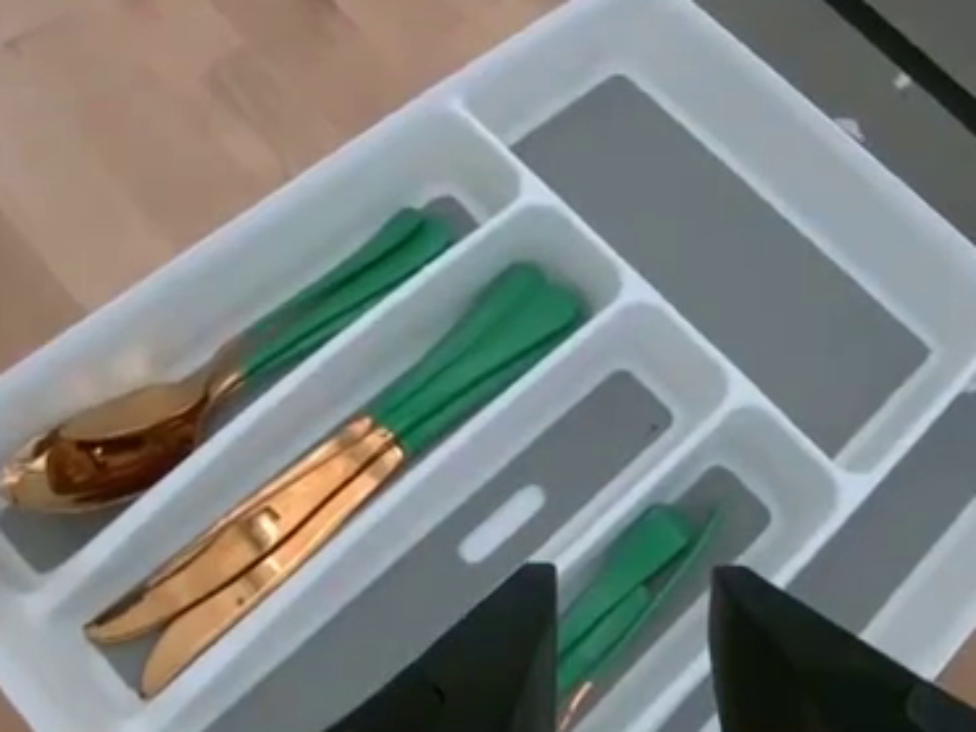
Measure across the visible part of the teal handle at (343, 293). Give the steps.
Real size: about 10.7 cm
Opposite edges: (243, 371), (437, 221)
Apparent size = sqrt((437 - 243)^2 + (371 - 221)^2) = 245 px
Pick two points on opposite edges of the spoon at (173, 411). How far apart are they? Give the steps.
Real size: about 19.8 cm
Opposite edges: (18, 507), (451, 241)
Apparent size = sqrt((451 - 18)^2 + (507 - 241)^2) = 508 px
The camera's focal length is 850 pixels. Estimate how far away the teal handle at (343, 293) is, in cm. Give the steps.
Distance = focal length * real size / apparent size = 850 * 10.7 / 245 = 37.1 cm
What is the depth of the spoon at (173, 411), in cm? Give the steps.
Distance = focal length * real size / apparent size = 850 * 19.8 / 508 = 33.1 cm
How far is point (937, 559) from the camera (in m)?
0.359
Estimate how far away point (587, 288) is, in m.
0.365
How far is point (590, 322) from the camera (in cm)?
33.7
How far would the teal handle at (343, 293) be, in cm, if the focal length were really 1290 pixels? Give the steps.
Distance = focal length * real size / apparent size = 1290 * 10.7 / 245 = 56.3 cm
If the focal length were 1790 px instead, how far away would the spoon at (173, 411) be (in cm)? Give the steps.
Distance = focal length * real size / apparent size = 1790 * 19.8 / 508 = 69.8 cm
